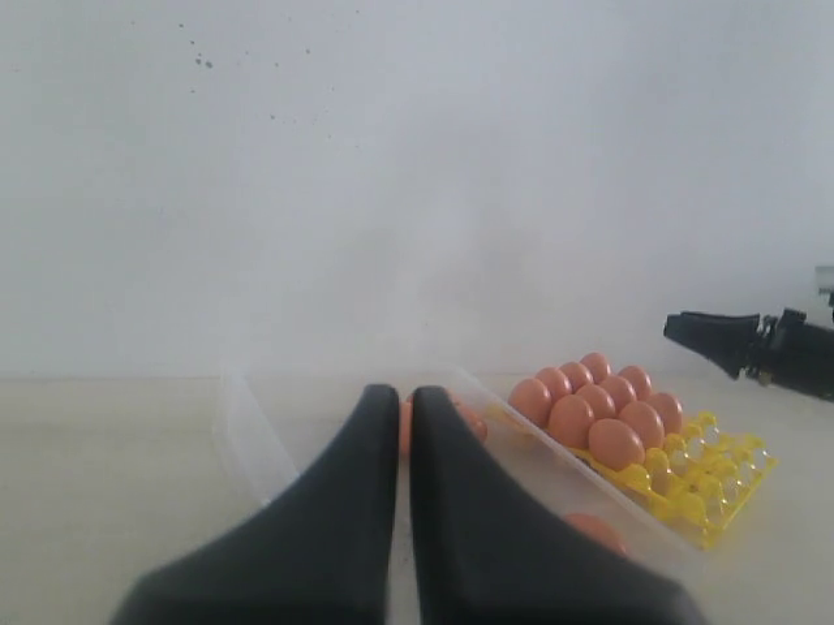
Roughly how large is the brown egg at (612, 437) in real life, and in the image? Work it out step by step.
Actual size ≈ 4.6 cm
Edge pixels: (606, 419), (623, 468)
Apparent size = sqrt((623 - 606)^2 + (468 - 419)^2) = 52 px
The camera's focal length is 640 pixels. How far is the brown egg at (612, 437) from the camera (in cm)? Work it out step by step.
Distance from the camera = focal length * actual size / apparent size = 640 * 4.6 / 52 = 56.6 cm
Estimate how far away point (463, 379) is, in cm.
75.9
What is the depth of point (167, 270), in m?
0.62
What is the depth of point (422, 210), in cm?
67.6
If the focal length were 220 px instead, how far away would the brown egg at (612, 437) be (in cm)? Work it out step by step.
Distance from the camera = focal length * actual size / apparent size = 220 * 4.6 / 52 = 19.5 cm
